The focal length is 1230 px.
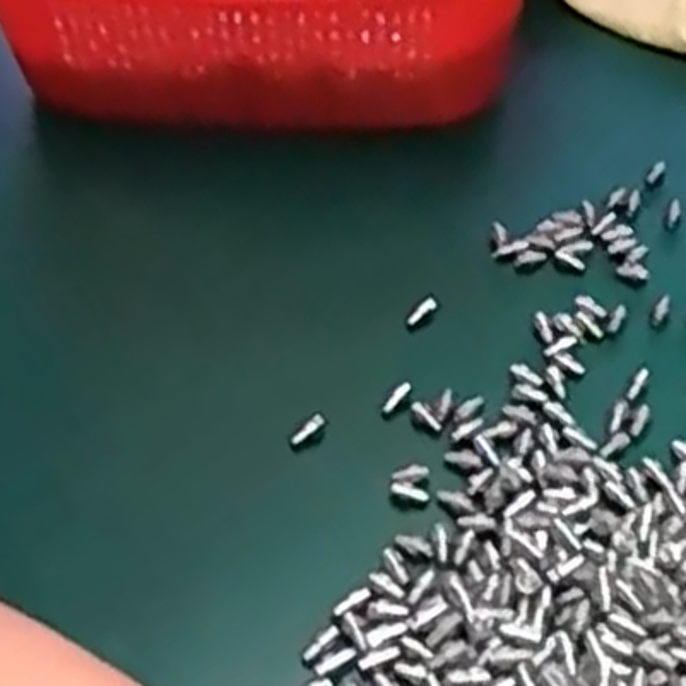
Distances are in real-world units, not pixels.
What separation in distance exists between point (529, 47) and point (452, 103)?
4.4cm

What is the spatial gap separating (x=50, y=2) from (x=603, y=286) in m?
0.185

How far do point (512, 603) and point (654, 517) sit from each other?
0.146ft

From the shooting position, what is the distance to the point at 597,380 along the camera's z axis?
343 mm

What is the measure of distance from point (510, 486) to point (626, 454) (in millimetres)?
33

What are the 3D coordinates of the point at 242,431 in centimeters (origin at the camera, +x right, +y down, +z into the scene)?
(-3.8, 3.4, 48.5)

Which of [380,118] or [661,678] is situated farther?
[380,118]

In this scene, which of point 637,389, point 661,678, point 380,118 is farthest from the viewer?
point 380,118

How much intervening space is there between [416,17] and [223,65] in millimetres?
68

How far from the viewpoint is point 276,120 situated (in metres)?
0.412

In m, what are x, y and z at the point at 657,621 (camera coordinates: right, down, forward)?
(0.074, 0.065, 0.288)

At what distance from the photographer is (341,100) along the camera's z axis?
0.401 meters

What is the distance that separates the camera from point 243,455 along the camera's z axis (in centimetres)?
48.9

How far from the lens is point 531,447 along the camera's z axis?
327 mm

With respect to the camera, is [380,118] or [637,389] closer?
[637,389]

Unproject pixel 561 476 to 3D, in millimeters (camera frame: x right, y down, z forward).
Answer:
(57, 35, 320)

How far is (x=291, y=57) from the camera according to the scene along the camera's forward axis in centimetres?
38.2

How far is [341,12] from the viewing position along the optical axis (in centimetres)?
36.2

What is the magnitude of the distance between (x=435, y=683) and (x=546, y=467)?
6.6 cm

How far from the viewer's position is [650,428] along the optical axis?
1.083ft

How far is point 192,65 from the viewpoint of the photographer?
398mm

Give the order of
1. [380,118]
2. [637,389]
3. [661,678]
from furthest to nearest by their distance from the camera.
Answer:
[380,118] > [637,389] > [661,678]
